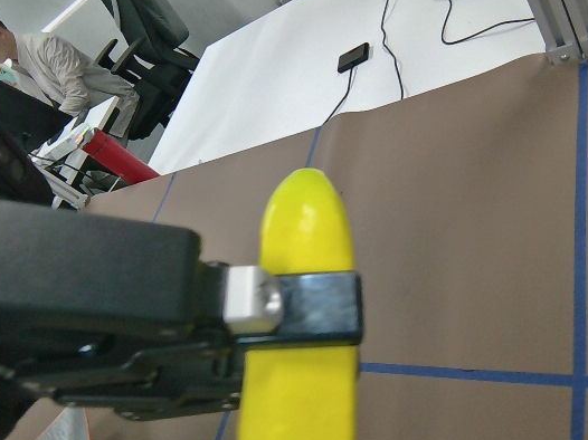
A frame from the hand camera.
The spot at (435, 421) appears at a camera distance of 46.7 centimeters.
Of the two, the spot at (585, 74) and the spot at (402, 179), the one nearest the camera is the spot at (585, 74).
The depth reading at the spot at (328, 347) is 15.1 centimeters.
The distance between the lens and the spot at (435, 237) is 58.1 centimeters.
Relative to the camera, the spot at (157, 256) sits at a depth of 12.8 centimeters.
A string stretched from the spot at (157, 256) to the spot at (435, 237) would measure 49.3 centimeters.
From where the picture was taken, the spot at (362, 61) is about 108.7 centimeters away.
